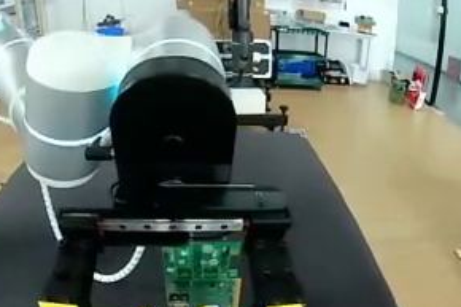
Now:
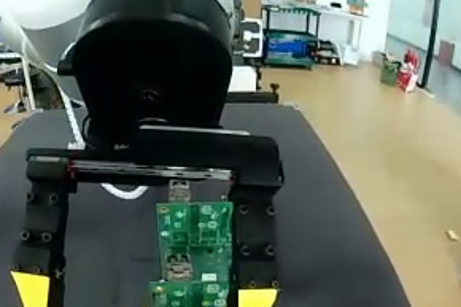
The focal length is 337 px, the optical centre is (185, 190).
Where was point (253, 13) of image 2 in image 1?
[262, 34]
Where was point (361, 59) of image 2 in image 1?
[370, 78]
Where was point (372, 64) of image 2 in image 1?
[381, 83]
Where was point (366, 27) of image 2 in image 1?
[374, 46]
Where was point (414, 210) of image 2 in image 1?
[422, 230]
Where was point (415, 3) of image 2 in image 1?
[422, 20]
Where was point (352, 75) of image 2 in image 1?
[360, 95]
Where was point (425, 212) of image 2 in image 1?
[433, 231]
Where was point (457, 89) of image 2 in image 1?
out of view
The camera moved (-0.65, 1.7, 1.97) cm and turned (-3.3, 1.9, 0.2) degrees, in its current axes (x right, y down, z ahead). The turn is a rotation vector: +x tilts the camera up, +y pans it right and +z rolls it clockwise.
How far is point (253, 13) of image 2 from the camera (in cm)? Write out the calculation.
Same point in image 1: (262, 34)
Lens distortion: too large to triangulate
Estimated depth: about 292.0 cm
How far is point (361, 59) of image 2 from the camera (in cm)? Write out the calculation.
Same point in image 1: (370, 78)
Lens distortion: too large to triangulate
Estimated depth: about 382.2 cm
